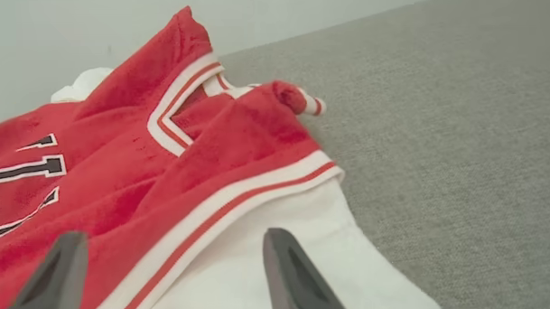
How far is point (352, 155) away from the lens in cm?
24.1

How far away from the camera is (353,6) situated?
61.1 centimetres

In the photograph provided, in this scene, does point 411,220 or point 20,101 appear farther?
point 20,101

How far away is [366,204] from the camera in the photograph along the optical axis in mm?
210

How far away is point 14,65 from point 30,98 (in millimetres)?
46

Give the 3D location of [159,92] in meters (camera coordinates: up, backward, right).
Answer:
(0.044, -0.319, -0.082)

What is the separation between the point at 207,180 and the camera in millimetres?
202

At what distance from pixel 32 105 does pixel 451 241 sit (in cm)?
58.0

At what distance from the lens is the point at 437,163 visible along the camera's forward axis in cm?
22.7

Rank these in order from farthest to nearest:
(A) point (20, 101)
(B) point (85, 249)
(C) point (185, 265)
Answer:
1. (A) point (20, 101)
2. (C) point (185, 265)
3. (B) point (85, 249)

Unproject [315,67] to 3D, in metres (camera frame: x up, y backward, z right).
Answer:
(0.062, -0.349, 0.028)

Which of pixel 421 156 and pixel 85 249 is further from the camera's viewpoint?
pixel 421 156

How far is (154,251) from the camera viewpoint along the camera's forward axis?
0.179m

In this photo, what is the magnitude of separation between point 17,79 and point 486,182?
1.895ft

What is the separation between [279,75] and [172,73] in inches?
3.08

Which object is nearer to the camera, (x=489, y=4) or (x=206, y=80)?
(x=206, y=80)

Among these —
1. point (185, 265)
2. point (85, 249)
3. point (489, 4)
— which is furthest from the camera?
point (489, 4)

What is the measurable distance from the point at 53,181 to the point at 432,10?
1.130 feet

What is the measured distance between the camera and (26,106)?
589 millimetres

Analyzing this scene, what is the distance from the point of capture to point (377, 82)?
0.305 metres

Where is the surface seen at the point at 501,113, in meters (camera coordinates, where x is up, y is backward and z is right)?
(0.019, -0.254, 0.113)

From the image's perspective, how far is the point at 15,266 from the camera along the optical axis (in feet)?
0.606

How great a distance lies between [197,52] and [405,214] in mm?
212
